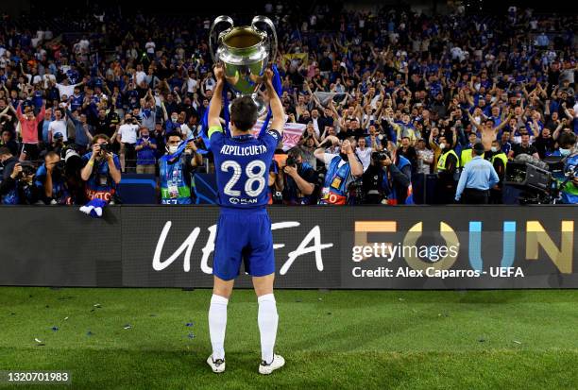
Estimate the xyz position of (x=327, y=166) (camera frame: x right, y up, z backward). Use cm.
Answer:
(61, 45, -953)

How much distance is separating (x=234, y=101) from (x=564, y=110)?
13158mm

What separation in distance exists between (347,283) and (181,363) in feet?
9.42

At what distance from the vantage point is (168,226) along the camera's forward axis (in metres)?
7.20

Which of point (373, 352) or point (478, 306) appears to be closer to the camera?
point (373, 352)

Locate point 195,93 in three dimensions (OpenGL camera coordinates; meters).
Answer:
(-2.50, 2.72, -16.14)

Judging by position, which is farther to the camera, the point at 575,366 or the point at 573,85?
the point at 573,85

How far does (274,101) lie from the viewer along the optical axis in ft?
15.7

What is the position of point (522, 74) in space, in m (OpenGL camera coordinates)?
(7.88, 4.07, -20.22)

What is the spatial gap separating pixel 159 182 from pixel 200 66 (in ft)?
28.2

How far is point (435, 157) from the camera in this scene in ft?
40.9

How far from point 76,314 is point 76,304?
0.46 metres

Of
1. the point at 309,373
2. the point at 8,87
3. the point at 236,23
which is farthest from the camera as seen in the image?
the point at 236,23

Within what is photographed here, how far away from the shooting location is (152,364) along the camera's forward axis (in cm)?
484

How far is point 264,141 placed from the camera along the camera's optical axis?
465cm

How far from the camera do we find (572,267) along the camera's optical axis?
724 centimetres

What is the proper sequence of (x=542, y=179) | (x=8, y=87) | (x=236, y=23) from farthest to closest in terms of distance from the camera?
(x=236, y=23) → (x=8, y=87) → (x=542, y=179)

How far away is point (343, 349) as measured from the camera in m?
5.27

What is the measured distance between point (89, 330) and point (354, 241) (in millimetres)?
3160

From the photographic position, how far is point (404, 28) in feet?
77.4

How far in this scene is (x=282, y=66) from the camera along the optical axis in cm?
1956

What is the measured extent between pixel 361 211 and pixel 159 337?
2849mm
